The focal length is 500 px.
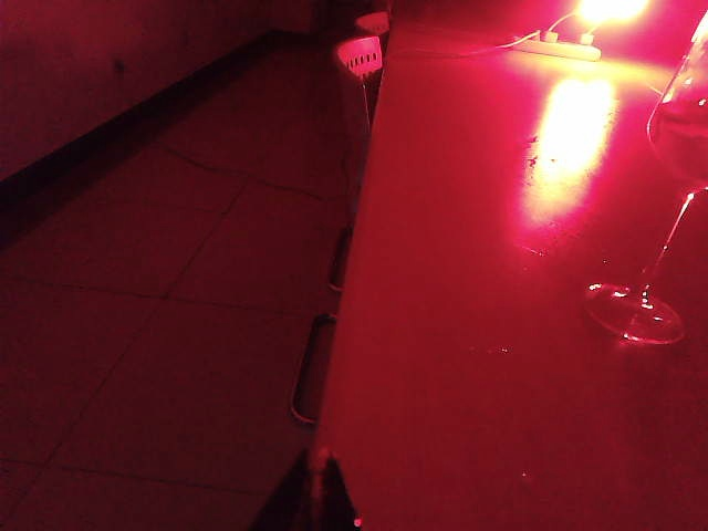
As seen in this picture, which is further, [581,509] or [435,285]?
[435,285]

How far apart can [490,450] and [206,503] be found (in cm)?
93.5

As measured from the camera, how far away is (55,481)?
1.050 metres

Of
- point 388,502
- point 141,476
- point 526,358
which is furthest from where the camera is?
point 141,476

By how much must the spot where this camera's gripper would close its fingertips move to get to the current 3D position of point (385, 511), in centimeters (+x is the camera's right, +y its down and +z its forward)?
(1.9, 7.5, 13.7)

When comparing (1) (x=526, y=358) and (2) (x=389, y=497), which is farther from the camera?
(1) (x=526, y=358)

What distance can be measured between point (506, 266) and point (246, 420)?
0.952 m

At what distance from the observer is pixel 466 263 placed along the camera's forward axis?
425 millimetres

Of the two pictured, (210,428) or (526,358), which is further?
(210,428)

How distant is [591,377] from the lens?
0.321 metres

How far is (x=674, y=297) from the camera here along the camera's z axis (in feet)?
1.336

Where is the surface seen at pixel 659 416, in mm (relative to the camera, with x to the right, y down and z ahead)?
(175, 89, 298)

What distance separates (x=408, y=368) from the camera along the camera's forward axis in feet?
1.024

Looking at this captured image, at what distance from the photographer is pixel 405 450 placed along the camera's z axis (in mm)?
261

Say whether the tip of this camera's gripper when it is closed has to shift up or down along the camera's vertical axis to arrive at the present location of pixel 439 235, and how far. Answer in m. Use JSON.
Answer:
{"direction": "up", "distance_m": 0.067}

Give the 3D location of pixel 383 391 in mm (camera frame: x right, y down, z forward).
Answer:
(12, 73, 294)

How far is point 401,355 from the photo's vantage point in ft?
1.057

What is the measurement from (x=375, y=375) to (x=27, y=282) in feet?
5.509

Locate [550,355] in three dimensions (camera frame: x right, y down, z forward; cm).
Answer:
(12.4, 5.9, 33.6)

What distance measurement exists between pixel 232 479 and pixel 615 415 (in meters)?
0.959

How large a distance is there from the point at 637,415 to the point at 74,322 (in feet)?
5.059

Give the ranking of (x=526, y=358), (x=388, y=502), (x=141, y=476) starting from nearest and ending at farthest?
(x=388, y=502) → (x=526, y=358) → (x=141, y=476)

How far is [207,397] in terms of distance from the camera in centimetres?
126.4

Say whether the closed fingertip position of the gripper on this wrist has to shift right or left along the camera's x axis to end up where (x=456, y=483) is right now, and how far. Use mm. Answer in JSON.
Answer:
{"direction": "right", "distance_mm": 55}

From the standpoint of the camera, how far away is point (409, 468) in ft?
0.828

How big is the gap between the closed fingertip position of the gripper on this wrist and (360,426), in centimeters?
18.2

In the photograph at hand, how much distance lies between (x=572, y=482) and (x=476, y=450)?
49 millimetres
